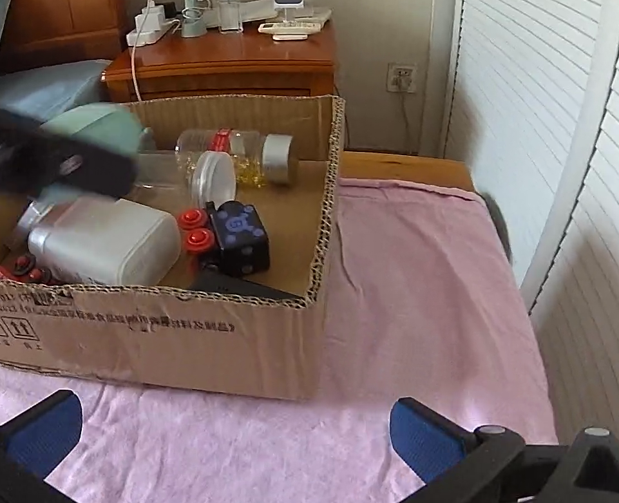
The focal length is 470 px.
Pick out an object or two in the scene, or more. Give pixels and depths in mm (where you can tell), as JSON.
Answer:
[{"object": "clear jar", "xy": [235, 154]}, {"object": "pink cloth", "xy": [415, 296], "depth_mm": 313}, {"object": "wooden nightstand", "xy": [228, 58], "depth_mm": 893}, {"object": "white plastic container", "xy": [113, 245], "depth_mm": 267}, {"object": "open cardboard box", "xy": [125, 335], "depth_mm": 221}]

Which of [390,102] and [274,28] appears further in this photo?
[390,102]

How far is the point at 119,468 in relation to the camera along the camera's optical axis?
0.709 feet

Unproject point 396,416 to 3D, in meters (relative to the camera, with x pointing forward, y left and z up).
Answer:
(0.130, -0.026, -0.046)

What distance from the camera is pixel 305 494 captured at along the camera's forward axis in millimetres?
211

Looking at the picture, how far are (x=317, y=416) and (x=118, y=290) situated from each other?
0.402 ft

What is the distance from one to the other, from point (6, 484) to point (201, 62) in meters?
0.93

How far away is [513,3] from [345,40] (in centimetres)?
56.0

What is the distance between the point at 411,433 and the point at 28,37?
50.75 inches

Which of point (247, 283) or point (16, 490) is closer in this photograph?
point (16, 490)

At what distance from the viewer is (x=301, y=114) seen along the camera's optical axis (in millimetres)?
399

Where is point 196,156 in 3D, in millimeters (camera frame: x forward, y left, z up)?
(332, 80, 69)

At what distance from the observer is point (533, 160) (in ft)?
2.45

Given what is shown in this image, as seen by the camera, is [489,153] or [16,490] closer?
[16,490]

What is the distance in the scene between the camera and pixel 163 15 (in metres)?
1.01

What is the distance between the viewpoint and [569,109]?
1.964 feet

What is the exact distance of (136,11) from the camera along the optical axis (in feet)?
3.58

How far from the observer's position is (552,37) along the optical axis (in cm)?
62.2
